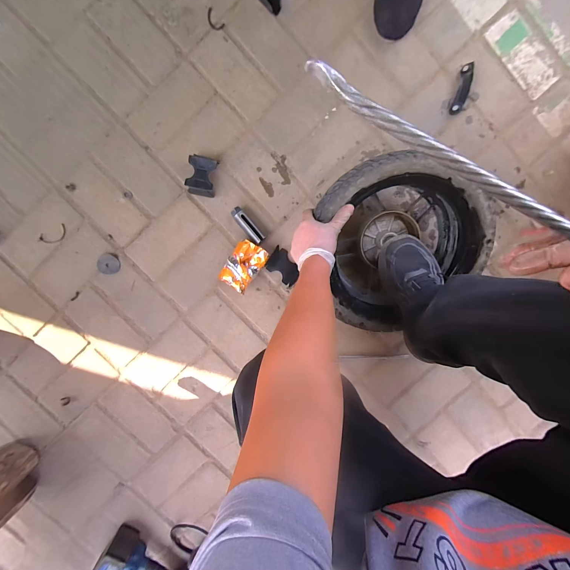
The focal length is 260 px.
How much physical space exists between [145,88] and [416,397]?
95.1cm

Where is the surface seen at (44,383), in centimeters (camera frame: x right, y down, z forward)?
(-58.4, 24.0, 62.1)

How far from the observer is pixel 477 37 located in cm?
55.7

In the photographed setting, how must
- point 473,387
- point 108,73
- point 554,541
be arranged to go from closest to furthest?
1. point 554,541
2. point 108,73
3. point 473,387

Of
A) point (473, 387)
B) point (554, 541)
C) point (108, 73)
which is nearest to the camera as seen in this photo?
point (554, 541)

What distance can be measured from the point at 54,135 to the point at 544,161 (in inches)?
42.78

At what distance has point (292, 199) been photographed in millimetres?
584

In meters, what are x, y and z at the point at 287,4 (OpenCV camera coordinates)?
(0.006, -0.592, 0.549)

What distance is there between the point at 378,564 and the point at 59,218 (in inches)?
30.47

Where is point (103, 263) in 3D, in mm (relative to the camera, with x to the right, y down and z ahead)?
(-412, -49, 583)

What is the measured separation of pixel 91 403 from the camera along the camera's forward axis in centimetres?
61.7

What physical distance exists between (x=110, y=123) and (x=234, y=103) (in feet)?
0.90

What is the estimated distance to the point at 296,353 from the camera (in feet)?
0.93

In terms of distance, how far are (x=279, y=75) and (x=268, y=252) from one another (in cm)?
38.1

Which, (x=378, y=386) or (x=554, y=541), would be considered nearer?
(x=554, y=541)

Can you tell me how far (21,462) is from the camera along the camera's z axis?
1.909ft

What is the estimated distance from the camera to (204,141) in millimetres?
568

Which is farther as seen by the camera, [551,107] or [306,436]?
[551,107]

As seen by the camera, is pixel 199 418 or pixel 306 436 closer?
pixel 306 436

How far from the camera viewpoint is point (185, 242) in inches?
23.02

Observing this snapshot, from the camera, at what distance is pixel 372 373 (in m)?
0.61

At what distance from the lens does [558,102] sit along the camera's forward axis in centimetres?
57.3

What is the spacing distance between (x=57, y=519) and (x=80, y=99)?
39.26 inches
